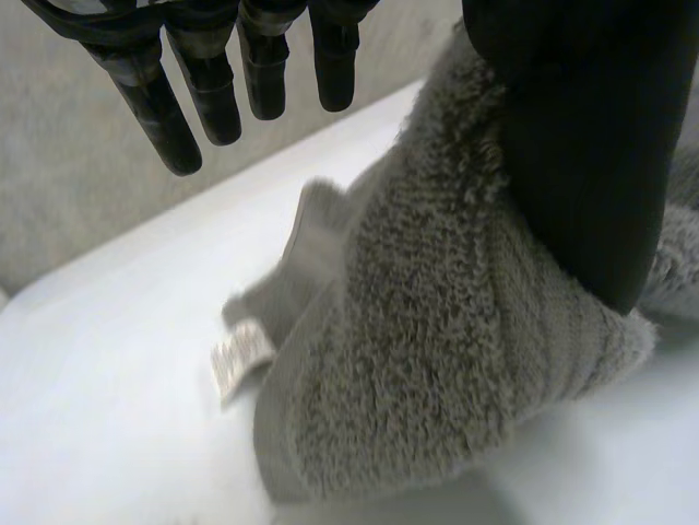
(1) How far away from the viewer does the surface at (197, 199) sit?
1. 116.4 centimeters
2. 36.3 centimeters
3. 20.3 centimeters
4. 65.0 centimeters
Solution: 4. 65.0 centimeters
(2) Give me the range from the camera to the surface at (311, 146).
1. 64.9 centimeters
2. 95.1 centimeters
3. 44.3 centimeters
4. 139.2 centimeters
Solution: 1. 64.9 centimeters
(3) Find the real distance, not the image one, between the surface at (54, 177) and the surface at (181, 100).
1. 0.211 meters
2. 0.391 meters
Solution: 1. 0.211 meters
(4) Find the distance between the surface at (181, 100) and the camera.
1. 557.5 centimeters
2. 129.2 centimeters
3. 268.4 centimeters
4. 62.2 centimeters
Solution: 4. 62.2 centimeters
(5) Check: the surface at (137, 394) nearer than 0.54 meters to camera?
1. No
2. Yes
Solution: 2. Yes
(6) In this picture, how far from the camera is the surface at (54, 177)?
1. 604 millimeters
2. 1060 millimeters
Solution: 1. 604 millimeters
